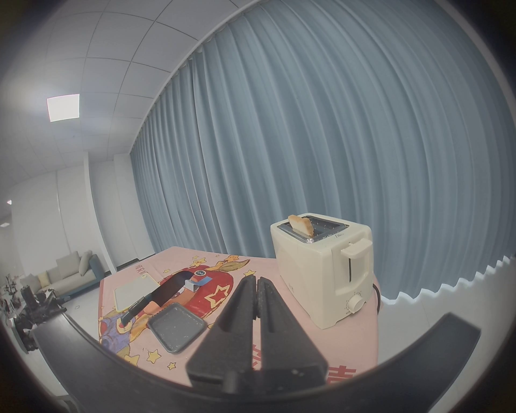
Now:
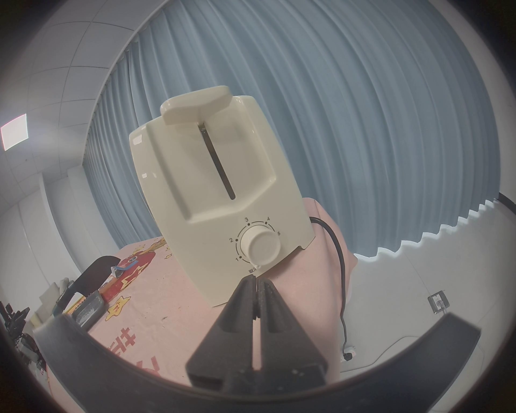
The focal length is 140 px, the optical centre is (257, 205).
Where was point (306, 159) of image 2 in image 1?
[355, 206]
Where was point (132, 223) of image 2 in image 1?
[171, 220]
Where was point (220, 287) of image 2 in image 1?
[331, 320]
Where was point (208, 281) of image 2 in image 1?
[328, 318]
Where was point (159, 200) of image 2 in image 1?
[326, 286]
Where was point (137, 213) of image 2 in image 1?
[180, 213]
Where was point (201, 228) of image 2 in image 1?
[338, 296]
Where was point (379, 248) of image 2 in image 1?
[400, 293]
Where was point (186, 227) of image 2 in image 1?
[333, 296]
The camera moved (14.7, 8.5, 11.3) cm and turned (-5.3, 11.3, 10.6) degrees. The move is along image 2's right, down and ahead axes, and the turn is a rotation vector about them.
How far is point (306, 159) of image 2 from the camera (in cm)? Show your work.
Match in image 1: (355, 206)
Lens distortion: too large to triangulate
Estimated depth: about 68.7 cm
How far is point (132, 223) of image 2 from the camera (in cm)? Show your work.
Match in image 1: (171, 220)
Lens distortion: too large to triangulate
Estimated depth: about 155.6 cm
